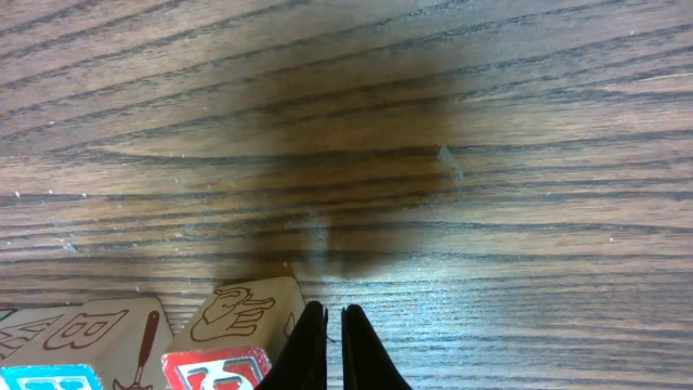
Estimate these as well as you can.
Input: Kindly provide the distance between the point at (541,336) and the point at (396,286). Report lengths in centimeters. A rough figure will do. Tell me briefly.
Output: It comes to 5 centimeters.
Input: What is the distance between the camera and the point at (396,286), in centimeters? A rough figure will do. Tell me briefly.
Output: About 11 centimeters from the camera.
Input: Checking: how far is the small red-faced wooden cube at (244,324) from the point at (138,249), in centimeters? A rough figure will do. Tell me briefly.
Output: About 5 centimeters.
Input: What's the distance from my viewpoint to the small red-faced wooden cube at (244,324), in centimeters? A rough figure will do. Tell me briefly.
Output: 9 centimeters.
Input: i need the depth for the point at (448,263)
Report lengths in centimeters. A rough figure will do. Tell me briefly.
Output: It's roughly 10 centimeters from the lens.
Input: From the point at (478,298), how far is the point at (140,145), in centimeters? A rough figure will do. Tell me briefly.
Output: ~11 centimeters
Input: Camera-to-point at (441,345) range, in centimeters? A rough figure will do. Tell me briefly.
Output: It's 11 centimeters away.
